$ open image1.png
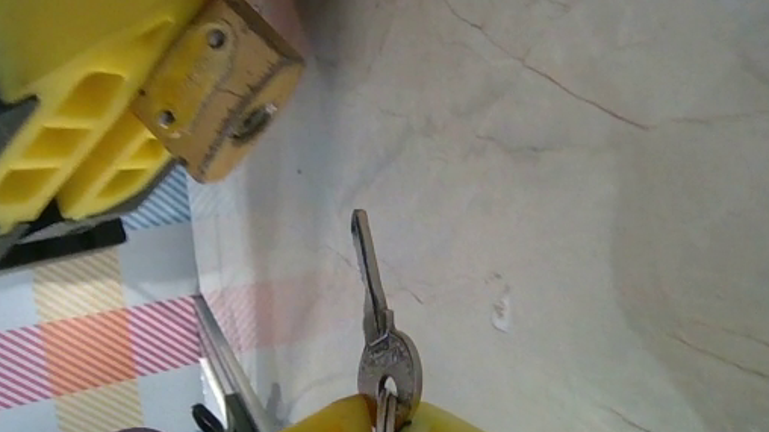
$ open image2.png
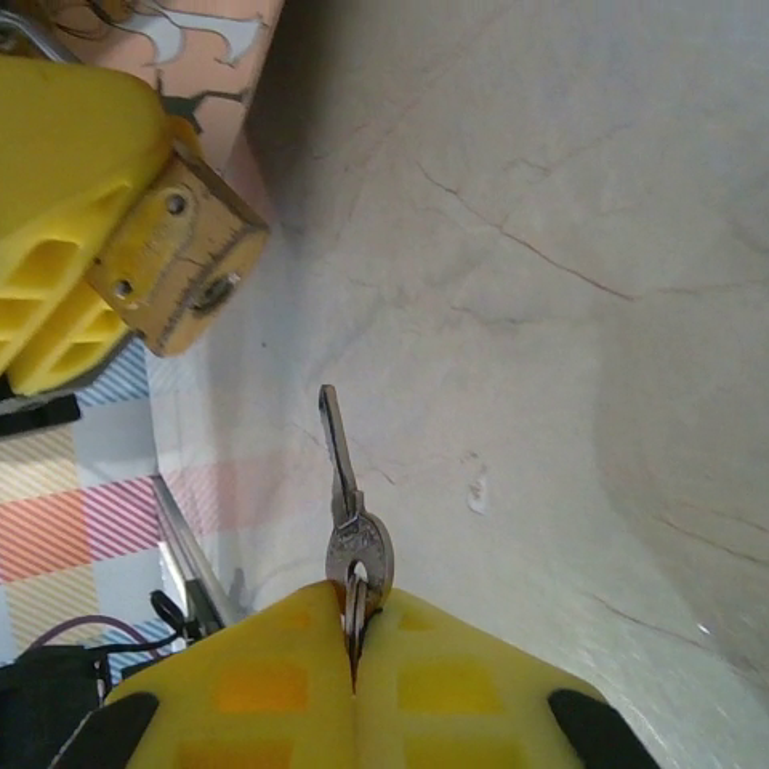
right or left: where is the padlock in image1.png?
left
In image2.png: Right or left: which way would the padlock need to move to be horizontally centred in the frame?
right
